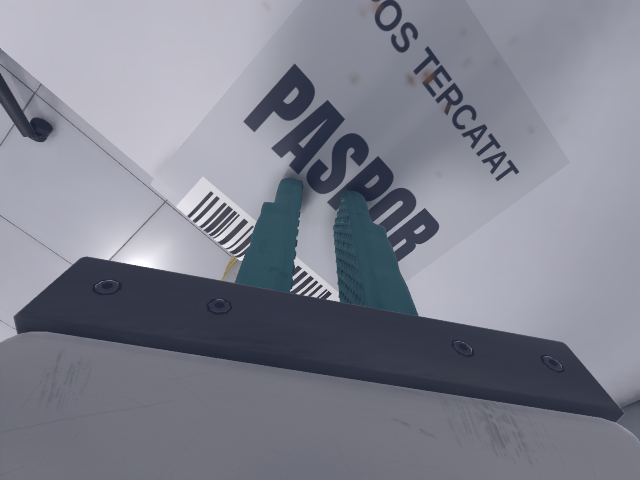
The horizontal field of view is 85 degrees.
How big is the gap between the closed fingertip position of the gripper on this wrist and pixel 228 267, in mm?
863

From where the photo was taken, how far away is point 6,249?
1114 mm

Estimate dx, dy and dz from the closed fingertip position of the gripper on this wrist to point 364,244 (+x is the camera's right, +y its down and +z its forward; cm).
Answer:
(1.7, 1.9, -5.6)

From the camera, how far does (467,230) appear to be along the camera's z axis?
0.19 meters

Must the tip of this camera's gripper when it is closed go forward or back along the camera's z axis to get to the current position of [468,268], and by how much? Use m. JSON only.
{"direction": "forward", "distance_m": 0.020}

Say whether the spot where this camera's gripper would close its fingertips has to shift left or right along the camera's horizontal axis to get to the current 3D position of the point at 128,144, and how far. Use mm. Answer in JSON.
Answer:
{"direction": "left", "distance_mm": 92}

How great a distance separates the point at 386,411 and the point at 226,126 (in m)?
0.15

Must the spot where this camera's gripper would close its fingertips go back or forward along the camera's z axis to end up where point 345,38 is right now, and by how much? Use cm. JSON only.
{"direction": "back", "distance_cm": 3.5}

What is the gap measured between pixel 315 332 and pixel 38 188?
1263 mm

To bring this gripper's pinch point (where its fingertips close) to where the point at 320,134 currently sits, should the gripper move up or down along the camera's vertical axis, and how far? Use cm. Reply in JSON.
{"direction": "up", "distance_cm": 3.3}

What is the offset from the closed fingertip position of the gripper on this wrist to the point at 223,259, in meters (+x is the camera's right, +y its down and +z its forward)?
(-0.310, 0.081, 0.950)

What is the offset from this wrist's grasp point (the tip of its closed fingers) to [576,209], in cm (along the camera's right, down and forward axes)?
(13.7, 0.2, 0.3)

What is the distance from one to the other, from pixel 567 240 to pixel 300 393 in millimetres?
202

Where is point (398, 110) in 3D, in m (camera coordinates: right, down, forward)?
(0.036, -0.060, 0.163)

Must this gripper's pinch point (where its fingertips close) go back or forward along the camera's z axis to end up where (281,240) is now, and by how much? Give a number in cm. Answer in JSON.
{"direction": "back", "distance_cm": 6.8}

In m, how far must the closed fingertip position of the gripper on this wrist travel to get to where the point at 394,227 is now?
0.04

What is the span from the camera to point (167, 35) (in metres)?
0.15

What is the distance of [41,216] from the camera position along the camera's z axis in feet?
3.48

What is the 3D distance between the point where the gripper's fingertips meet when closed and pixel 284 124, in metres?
0.04

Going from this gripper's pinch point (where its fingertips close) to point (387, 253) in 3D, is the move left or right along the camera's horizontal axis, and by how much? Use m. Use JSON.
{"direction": "right", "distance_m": 0.025}
